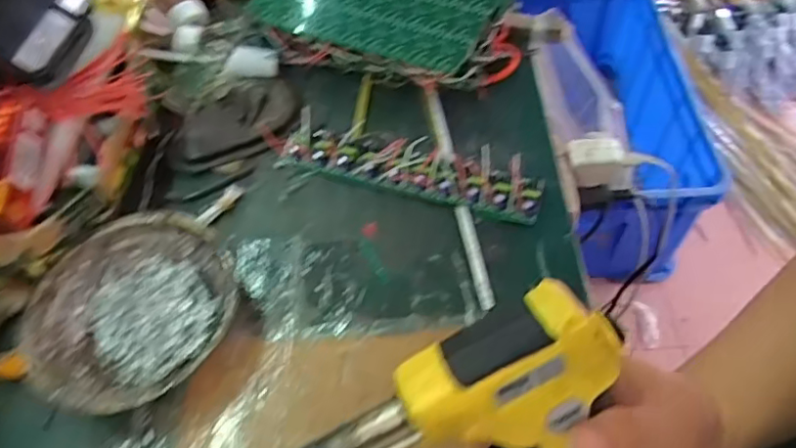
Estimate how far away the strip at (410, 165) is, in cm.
47.1
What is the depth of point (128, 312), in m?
0.37
